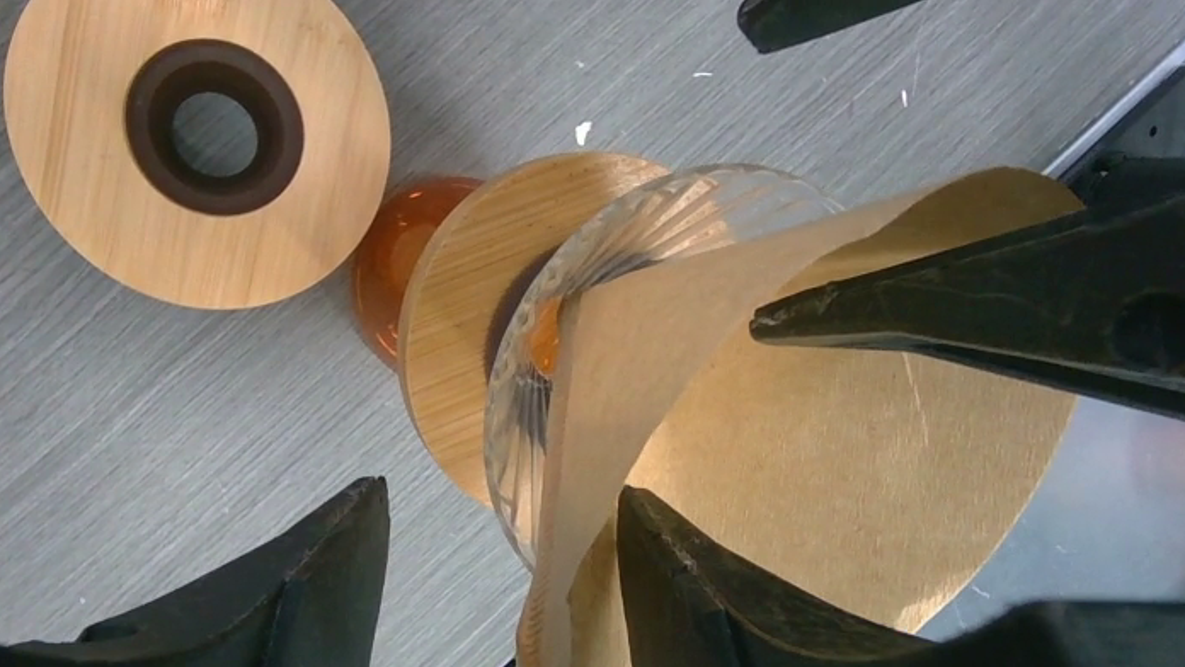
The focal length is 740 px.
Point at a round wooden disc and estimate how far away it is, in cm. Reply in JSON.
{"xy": [223, 256], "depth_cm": 25.5}
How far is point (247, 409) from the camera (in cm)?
30.6
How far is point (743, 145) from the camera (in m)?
0.353
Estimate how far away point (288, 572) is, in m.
0.092
